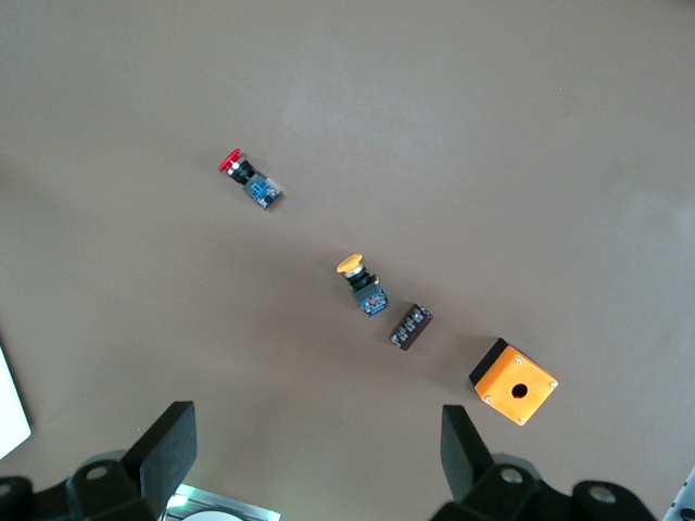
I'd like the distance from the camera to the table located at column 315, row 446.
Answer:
About 63.3 cm.
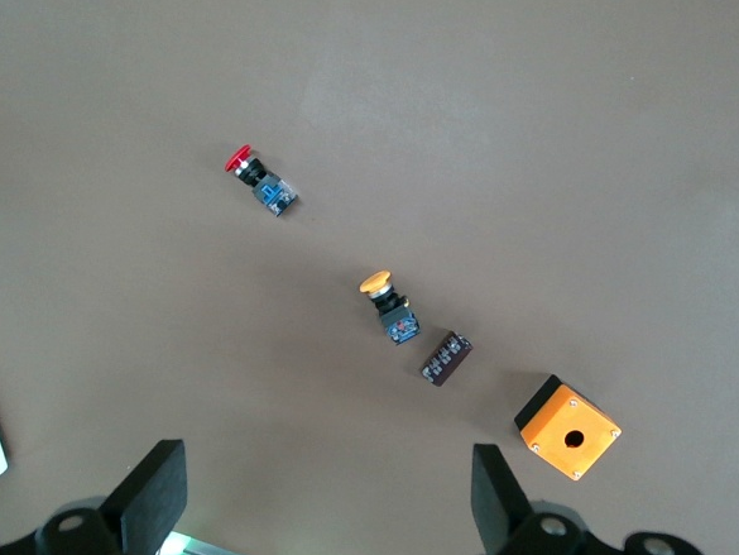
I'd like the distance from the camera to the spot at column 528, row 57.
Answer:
About 51.9 cm.
